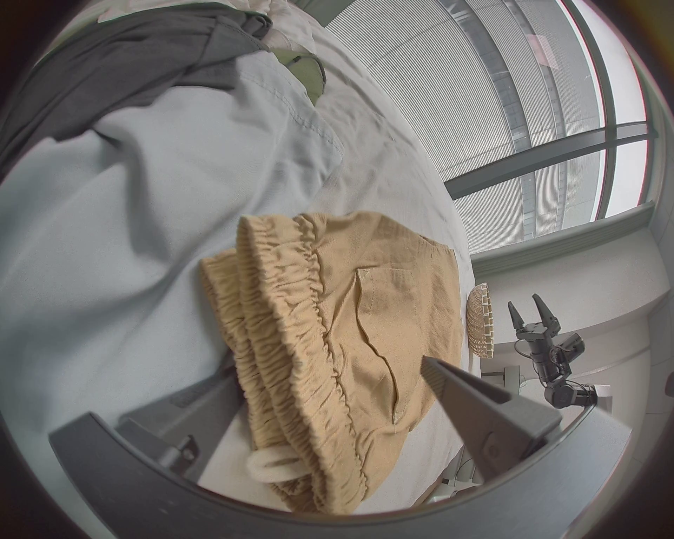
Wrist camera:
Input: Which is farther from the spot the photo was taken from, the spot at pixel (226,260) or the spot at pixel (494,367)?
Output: The spot at pixel (494,367)
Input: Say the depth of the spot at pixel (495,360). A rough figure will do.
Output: 1564 mm
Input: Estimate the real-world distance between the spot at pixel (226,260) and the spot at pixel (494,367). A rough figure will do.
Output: 2691 mm
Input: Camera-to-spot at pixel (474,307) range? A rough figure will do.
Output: 503 mm
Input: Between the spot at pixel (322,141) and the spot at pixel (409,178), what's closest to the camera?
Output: The spot at pixel (322,141)
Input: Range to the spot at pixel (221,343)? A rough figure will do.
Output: 67 mm
